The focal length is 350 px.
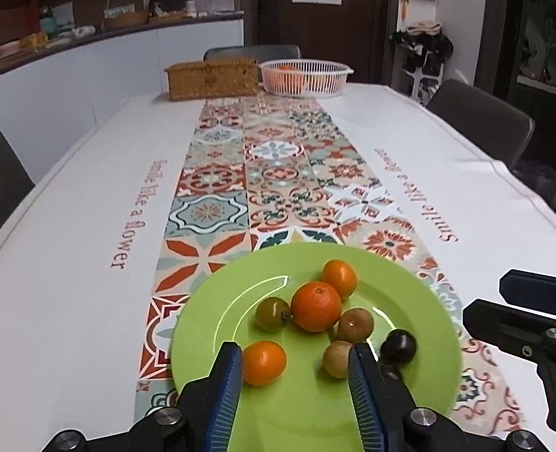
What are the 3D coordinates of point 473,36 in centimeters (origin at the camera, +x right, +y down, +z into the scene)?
(106.7, -110.4, 151.5)

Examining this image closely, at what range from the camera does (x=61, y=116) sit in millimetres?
1329

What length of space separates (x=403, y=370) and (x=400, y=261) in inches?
5.46

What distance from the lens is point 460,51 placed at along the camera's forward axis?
1666mm

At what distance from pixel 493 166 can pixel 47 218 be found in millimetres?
760

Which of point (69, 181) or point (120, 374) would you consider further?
point (69, 181)

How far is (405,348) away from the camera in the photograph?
225 millimetres

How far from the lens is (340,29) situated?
2.072 metres

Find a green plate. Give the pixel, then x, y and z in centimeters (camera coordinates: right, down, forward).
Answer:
[300, 437], at (1.3, 13.0, 18.6)

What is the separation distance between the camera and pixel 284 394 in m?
0.219

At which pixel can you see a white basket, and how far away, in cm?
(305, 76), 88.5 cm

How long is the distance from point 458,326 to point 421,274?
2.76 inches

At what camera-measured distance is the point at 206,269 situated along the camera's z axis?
0.334m

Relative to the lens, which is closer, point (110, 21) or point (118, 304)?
point (118, 304)

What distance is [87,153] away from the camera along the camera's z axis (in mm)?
631

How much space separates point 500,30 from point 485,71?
270 millimetres

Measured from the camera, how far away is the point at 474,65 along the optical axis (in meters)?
1.571

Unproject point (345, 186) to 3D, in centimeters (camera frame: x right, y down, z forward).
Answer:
(9.2, -5.6, 47.4)

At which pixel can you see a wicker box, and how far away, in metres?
[212,79], 0.888 metres

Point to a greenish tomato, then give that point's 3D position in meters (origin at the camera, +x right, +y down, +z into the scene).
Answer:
(272, 313), at (-0.004, 0.065, 0.254)

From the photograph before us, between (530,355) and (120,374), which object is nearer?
(530,355)
